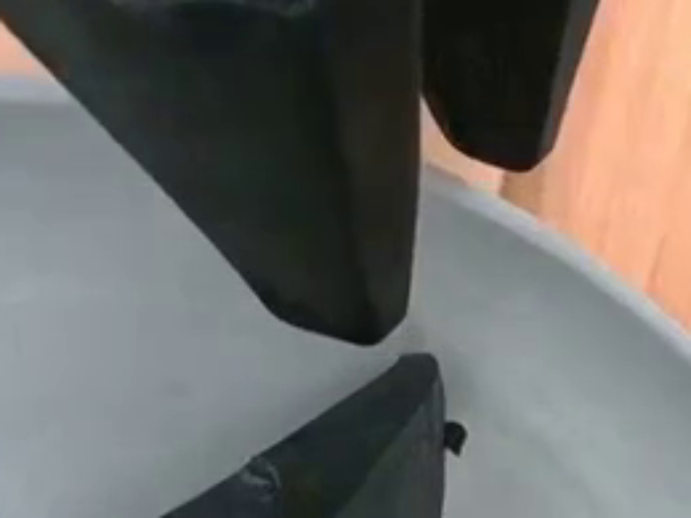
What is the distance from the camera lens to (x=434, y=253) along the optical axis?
102 mm

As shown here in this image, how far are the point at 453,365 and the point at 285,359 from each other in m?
0.021

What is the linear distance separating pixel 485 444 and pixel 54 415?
0.054 meters

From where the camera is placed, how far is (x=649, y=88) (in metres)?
0.115

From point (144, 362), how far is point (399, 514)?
0.042m

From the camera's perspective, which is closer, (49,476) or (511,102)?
(511,102)

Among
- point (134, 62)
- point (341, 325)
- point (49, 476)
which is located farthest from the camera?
point (49, 476)

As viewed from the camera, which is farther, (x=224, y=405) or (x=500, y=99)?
(x=224, y=405)

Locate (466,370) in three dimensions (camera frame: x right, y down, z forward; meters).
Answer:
(0.016, 0.014, 0.111)

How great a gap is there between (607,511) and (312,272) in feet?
0.219

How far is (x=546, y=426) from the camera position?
0.364ft

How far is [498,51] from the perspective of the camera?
0.085 m

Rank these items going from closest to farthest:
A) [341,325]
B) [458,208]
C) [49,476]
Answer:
[341,325] < [458,208] < [49,476]

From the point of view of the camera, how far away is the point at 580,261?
0.097 m

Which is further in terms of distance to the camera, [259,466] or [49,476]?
[49,476]

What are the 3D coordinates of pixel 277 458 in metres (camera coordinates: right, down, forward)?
(-0.005, 0.017, 0.078)

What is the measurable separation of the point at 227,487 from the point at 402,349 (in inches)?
1.63

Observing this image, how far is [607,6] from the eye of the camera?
4.52 inches

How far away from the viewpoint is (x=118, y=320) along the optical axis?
0.368 feet

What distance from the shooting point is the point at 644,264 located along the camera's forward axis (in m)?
0.112

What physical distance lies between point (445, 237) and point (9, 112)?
4.6 centimetres

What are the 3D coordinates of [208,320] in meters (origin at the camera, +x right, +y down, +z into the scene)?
(-0.016, 0.007, 0.112)

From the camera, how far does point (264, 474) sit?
75 mm
